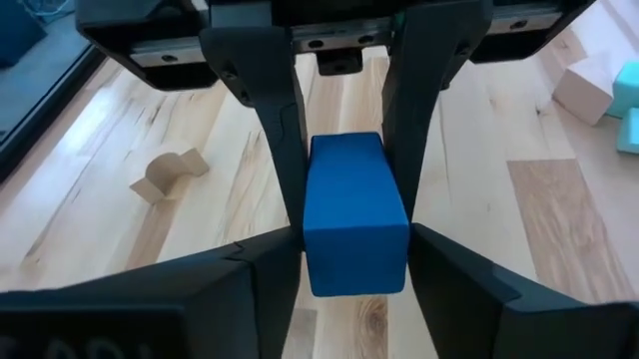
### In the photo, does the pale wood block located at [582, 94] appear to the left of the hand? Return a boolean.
False

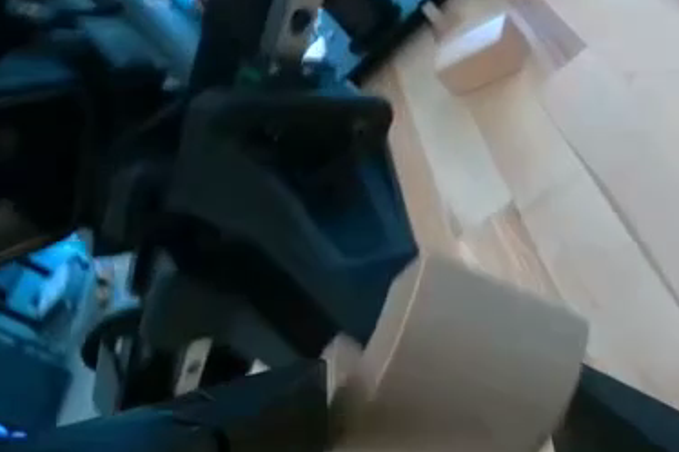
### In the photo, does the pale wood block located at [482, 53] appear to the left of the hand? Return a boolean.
False

